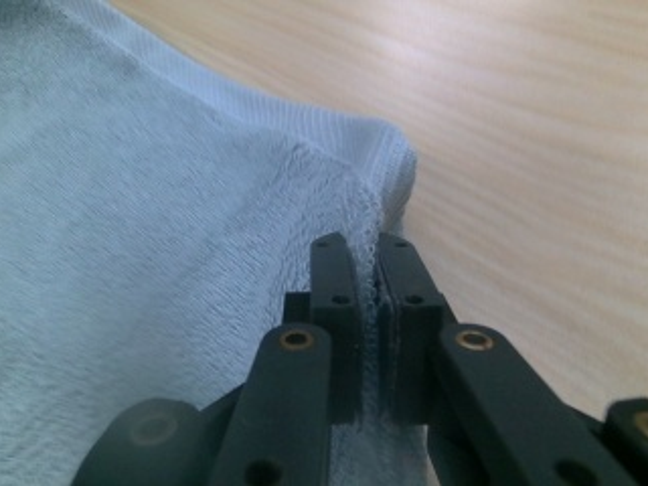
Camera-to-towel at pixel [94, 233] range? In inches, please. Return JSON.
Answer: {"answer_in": 6.5}
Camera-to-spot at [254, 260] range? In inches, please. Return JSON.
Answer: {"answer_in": 5.2}
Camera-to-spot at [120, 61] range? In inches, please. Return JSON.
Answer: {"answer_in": 8.1}
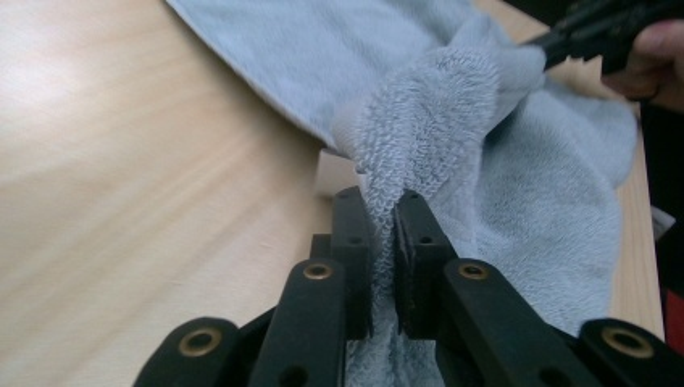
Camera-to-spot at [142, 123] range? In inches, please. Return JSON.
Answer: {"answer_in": 6.3}
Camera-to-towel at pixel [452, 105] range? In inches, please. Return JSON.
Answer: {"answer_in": 5.1}
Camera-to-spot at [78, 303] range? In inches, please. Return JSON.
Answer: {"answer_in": 4.3}
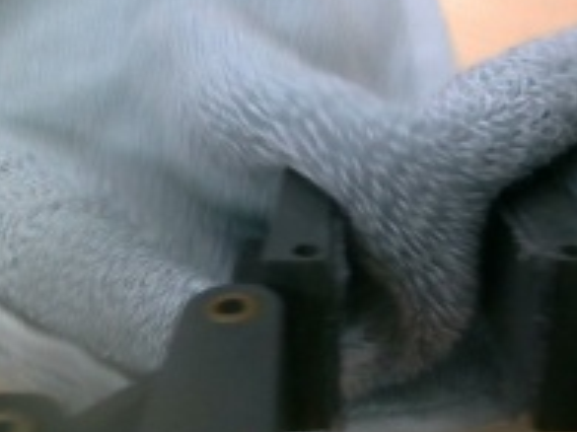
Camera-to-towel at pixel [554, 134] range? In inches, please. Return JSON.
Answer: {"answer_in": 3.3}
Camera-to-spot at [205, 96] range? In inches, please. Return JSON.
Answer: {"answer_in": 4.5}
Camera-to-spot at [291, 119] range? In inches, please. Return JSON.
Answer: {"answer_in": 3.9}
